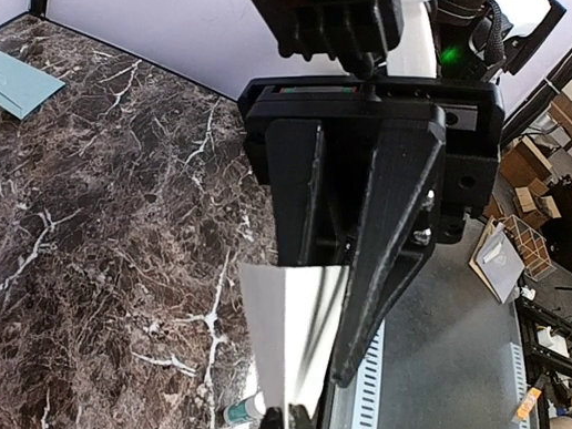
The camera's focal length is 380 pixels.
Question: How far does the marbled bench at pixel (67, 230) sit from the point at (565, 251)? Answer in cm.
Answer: 369.4 cm

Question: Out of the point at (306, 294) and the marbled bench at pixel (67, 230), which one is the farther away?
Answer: the marbled bench at pixel (67, 230)

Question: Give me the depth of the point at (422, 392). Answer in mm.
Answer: 480 mm

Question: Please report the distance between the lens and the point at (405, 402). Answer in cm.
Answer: 45.6 cm

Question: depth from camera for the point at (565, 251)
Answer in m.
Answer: 2.795 m

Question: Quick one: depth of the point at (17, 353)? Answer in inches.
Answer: 11.5 in

